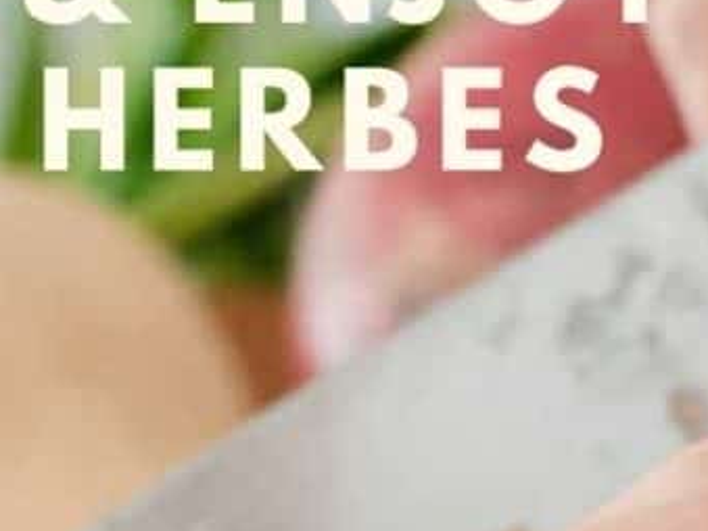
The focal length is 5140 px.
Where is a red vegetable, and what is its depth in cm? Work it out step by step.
Location: (473, 212)
Opposite edges: (297, 327), (640, 32)
Apparent size = sqrt((640 - 297)^2 + (327 - 32)^2) = 452 px
Physical size: about 7.3 cm
Depth = focal length * physical size / apparent size = 5140 * 7.3 / 452 = 83.0 cm
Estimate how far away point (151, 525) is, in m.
0.587
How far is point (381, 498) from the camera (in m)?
0.586
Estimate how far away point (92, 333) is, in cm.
85.0
